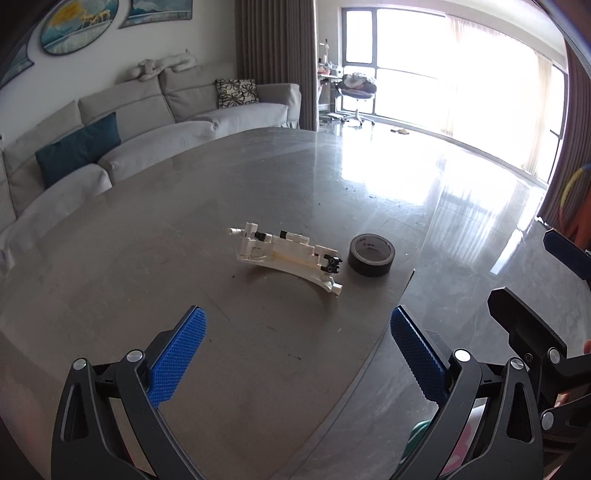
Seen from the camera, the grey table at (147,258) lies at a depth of 243 mm.
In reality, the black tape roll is 46 mm wide.
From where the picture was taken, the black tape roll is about 224 mm away.
